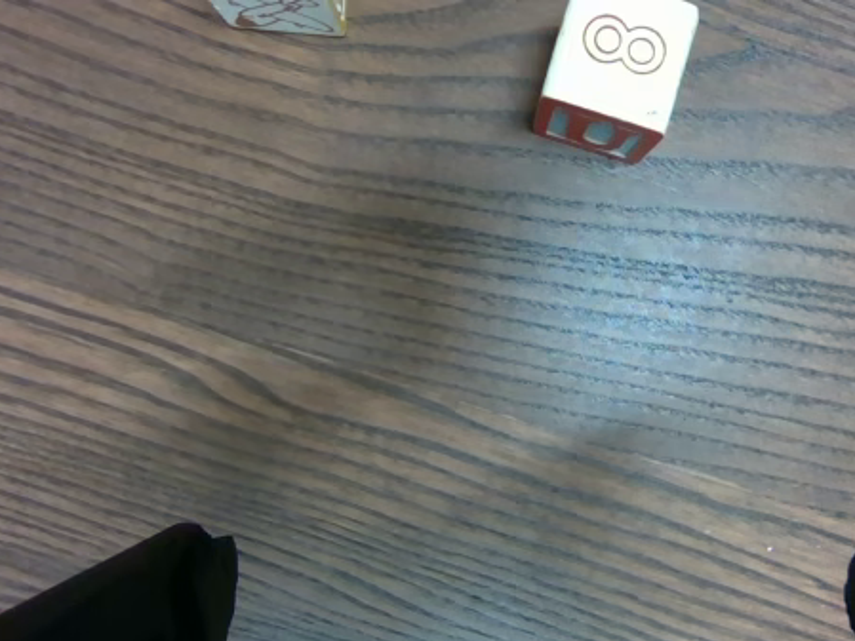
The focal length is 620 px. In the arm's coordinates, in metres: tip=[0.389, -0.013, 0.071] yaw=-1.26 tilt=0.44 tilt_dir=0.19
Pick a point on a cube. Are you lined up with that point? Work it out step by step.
Cube: at (623, 44)
Spot straight below the gripper: (497, 461)
Error right in the image: about 0.025 m
Error up in the image: about 0.102 m
Image right, in the arm's axes = (cos(yaw), sin(yaw)) = (cos(-1.26), sin(-1.26)) = (0.306, -0.952)
Image up, in the arm's axes = (-sin(yaw), cos(yaw)) = (0.952, 0.306)
Move = error right * image right + error up * image up = 0.025 * (0.306, -0.952) + 0.102 * (0.952, 0.306) = (0.105, 0.007) m
Target = tip + move = (0.389, -0.013) + (0.105, 0.007) = (0.494, -0.006) m
Distance to move = sqrt(0.105^2 + 0.007^2) = 0.105 m
Lined up (within 0.02 m)? 0.105 >= 0.02, so no
